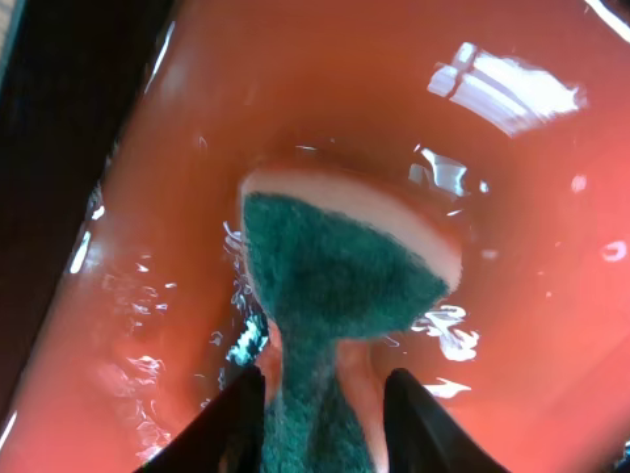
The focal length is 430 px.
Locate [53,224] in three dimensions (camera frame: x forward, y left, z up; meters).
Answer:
(0.105, 0.064, 0.003)

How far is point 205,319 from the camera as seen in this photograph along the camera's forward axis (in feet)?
0.409

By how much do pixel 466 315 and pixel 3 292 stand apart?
118mm

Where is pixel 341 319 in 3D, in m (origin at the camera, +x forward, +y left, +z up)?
(0.088, -0.006, -0.017)

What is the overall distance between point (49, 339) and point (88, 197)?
50mm

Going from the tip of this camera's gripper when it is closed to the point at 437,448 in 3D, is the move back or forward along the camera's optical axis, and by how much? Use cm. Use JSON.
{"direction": "back", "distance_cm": 3.6}

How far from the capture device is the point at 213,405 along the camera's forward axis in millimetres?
73

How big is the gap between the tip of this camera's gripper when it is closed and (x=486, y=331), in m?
0.053

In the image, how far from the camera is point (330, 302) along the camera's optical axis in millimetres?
87

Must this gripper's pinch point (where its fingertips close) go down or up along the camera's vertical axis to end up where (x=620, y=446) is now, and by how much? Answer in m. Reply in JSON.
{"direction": "down", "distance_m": 0.030}

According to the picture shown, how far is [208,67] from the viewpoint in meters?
0.100

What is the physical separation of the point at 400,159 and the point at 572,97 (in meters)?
0.041

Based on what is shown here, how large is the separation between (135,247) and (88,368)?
0.046 m

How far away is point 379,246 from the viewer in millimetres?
82

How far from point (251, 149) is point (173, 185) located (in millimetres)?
23

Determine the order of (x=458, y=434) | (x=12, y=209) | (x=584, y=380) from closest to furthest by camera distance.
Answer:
1. (x=458, y=434)
2. (x=12, y=209)
3. (x=584, y=380)

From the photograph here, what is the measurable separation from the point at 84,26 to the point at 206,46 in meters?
0.027

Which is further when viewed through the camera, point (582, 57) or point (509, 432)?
point (509, 432)

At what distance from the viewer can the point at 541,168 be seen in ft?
0.333

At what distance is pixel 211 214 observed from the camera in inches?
4.46

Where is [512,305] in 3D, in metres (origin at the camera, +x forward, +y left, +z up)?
(0.115, -0.054, -0.019)

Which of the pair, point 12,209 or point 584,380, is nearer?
point 12,209

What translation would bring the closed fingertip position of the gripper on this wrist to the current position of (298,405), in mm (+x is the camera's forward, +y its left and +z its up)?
(1, 5, -4)

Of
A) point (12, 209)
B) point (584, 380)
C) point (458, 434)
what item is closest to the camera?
point (458, 434)

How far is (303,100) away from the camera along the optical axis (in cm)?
10.1

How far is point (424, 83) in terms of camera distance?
3.84 inches

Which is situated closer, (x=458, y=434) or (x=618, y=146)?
(x=458, y=434)
